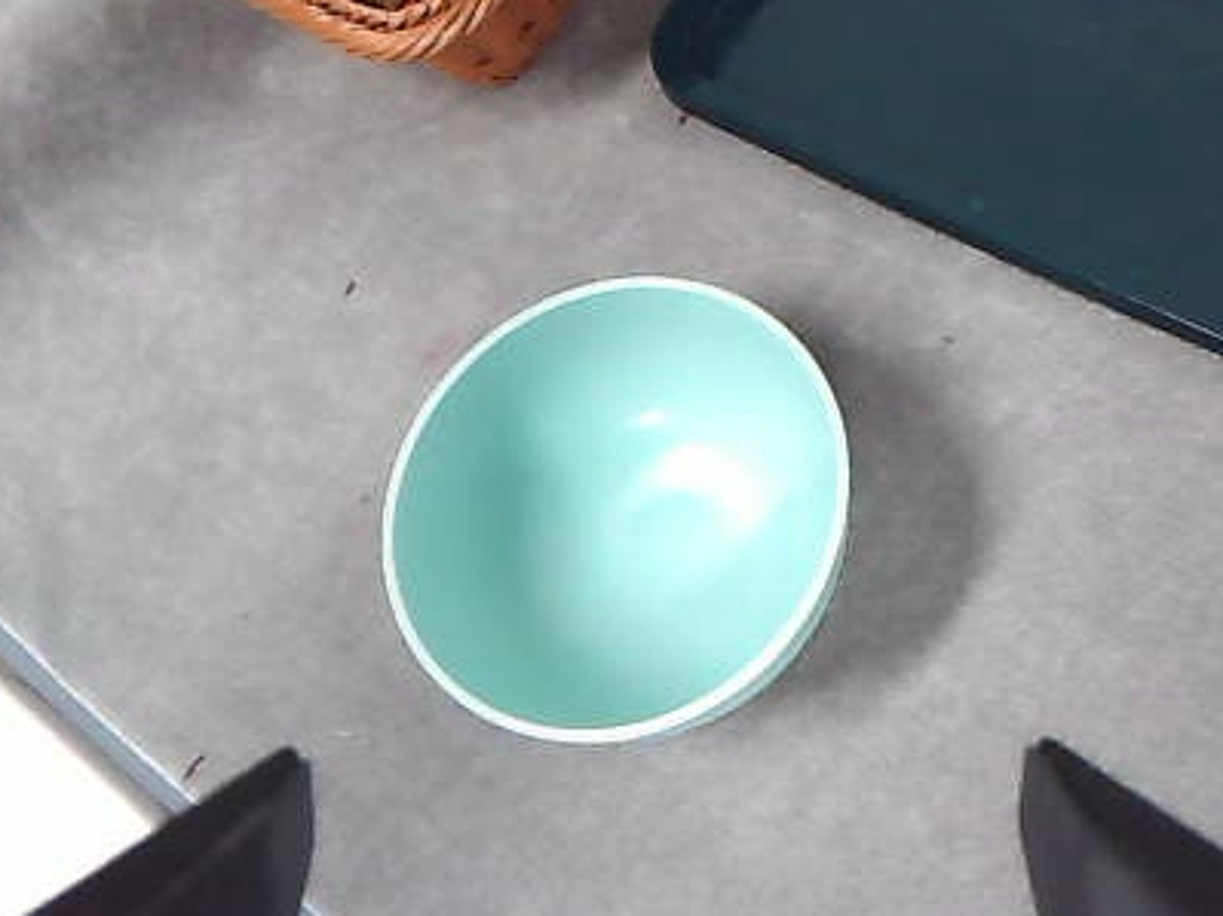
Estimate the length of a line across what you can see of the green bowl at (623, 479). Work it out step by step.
True span ≈ 12.3 cm
Opposite edges: (387, 511), (844, 511)
Span in pixels = 844 − 387 = 457 px
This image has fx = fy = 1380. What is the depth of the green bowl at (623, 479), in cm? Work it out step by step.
Depth = focal length × true span / span in pixels = 1380 × 12.3 / 457 = 37.1 cm
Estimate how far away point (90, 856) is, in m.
0.405
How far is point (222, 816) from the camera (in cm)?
10.7
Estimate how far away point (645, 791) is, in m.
0.362
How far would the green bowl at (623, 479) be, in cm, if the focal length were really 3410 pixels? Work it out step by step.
Depth = focal length × true span / span in pixels = 3410 × 12.3 / 457 = 91.8 cm
